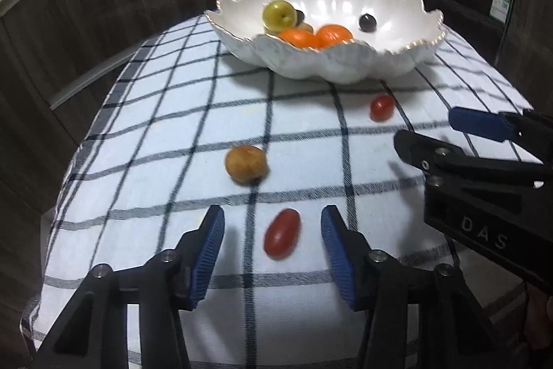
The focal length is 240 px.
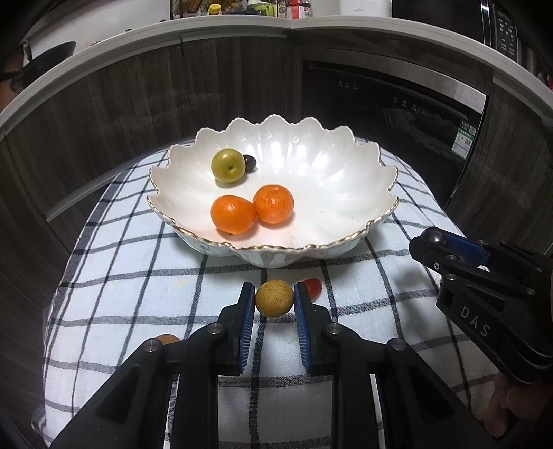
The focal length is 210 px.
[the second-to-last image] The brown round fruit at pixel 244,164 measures 2.8 cm across.
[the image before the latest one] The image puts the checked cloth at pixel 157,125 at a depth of 21.7 cm.
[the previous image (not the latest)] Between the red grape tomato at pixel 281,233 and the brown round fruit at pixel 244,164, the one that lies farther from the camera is the brown round fruit.
